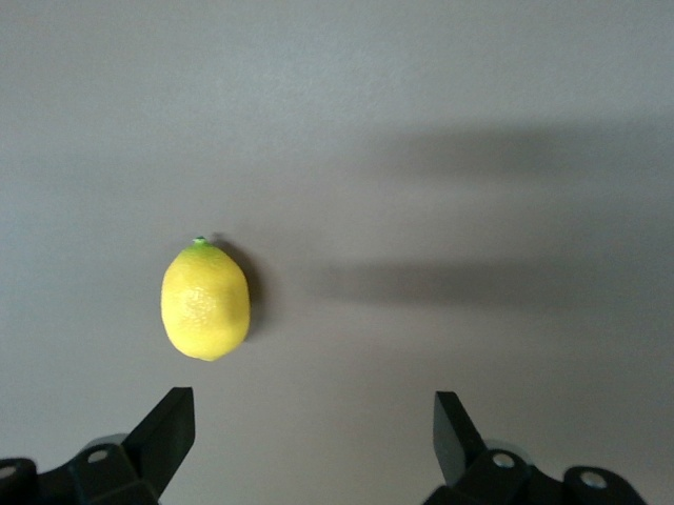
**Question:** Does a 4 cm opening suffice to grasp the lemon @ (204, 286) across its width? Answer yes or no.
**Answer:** no

